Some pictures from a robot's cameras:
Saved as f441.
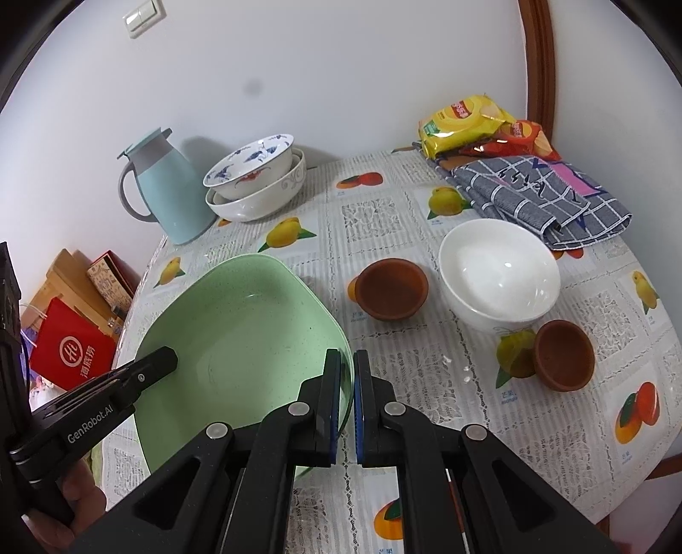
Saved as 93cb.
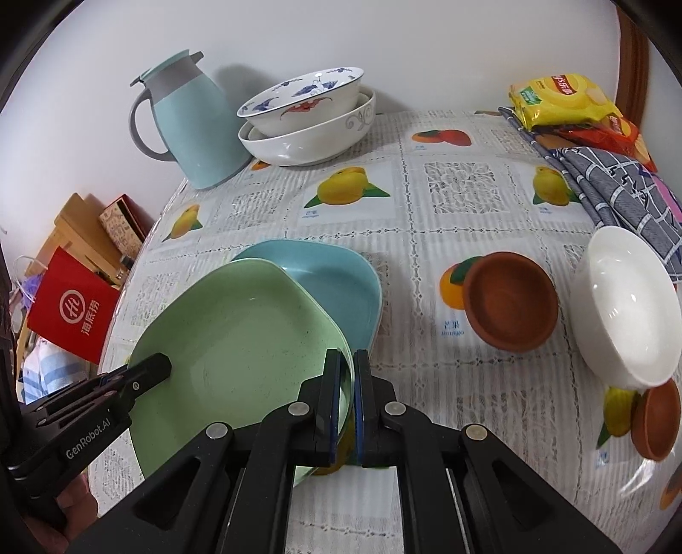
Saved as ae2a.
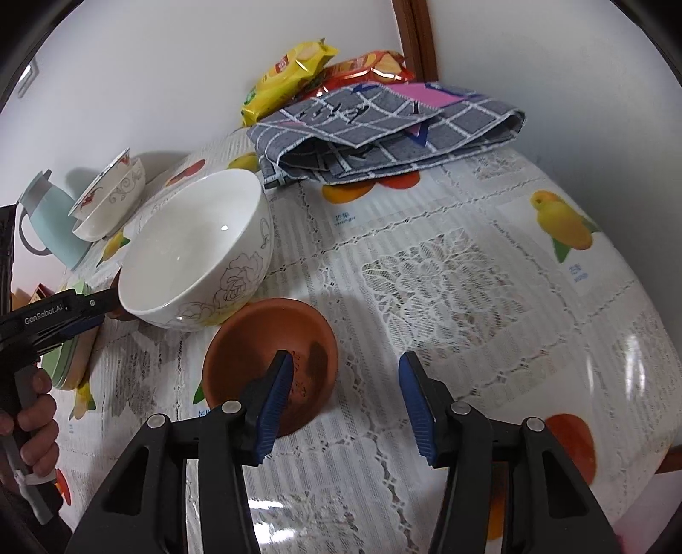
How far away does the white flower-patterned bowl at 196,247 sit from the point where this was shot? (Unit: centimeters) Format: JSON {"result_cm": 19.1}
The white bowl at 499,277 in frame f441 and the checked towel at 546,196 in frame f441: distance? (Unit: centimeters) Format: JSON {"result_cm": 18.1}
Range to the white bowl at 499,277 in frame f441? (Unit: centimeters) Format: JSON {"result_cm": 24.5}
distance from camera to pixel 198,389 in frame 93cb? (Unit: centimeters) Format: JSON {"result_cm": 15.2}
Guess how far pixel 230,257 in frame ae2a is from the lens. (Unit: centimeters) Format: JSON {"result_cm": 11.8}
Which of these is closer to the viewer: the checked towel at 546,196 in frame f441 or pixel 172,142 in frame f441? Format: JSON {"result": "checked towel at 546,196 in frame f441"}
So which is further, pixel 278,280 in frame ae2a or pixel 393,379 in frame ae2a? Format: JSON {"result": "pixel 278,280 in frame ae2a"}
